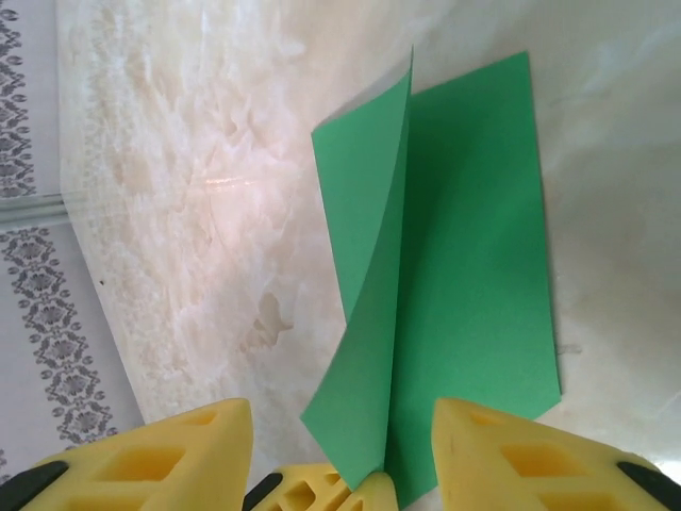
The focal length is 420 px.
What distance separates the desk at column 193, row 213 from the camera?
11.6 inches.
What distance separates the point at column 221, row 169 from the camera?
9.7 inches.
What distance separates the point at column 278, row 182 from the camera?
8.1 inches.
What distance separates the point at column 3, row 171 from the camera?
24.5 inches.
What distance separates the point at column 462, row 313 from the camera?
5.5 inches.
What distance separates the point at column 630, row 305 from the camera?
4.0 inches.
Find the distance between the desk at column 193, row 213 and the point at column 221, row 169.
2.4 inches.
